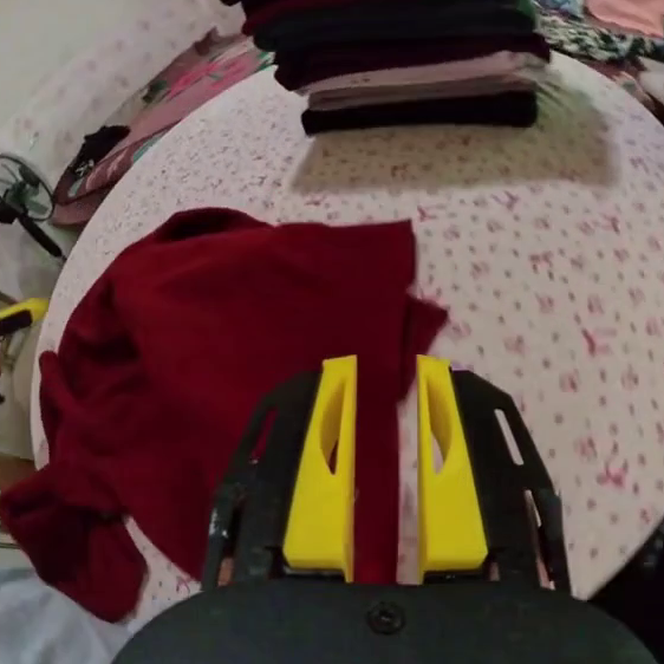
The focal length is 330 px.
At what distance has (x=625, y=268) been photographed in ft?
0.797

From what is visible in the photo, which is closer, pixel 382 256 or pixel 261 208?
pixel 382 256

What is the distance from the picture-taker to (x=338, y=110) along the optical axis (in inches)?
18.54

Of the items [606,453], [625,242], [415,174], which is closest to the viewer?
[606,453]

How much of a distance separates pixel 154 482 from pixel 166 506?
0.029 metres

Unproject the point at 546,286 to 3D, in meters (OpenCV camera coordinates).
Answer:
(0.199, -0.047, 0.269)

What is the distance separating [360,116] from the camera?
467 millimetres

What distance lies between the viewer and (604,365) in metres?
0.219

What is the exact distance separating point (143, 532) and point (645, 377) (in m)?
0.523

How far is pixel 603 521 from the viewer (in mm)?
169

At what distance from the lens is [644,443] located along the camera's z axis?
178mm

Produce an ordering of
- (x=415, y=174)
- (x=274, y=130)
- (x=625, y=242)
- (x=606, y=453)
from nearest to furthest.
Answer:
(x=606, y=453), (x=625, y=242), (x=415, y=174), (x=274, y=130)

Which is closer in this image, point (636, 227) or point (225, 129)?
point (636, 227)

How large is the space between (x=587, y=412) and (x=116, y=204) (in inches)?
42.55

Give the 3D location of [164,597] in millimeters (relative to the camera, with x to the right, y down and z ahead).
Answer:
(-201, 285, 274)

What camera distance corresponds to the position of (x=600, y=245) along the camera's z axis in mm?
263

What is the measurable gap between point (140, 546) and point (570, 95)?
2.947 ft

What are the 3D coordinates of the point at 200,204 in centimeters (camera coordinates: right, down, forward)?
(-24.1, -22.9, 56.3)

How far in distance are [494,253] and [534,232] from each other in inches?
2.13

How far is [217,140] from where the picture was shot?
694mm

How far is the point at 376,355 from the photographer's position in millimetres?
289

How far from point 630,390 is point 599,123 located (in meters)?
0.412

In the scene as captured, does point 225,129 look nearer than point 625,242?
No
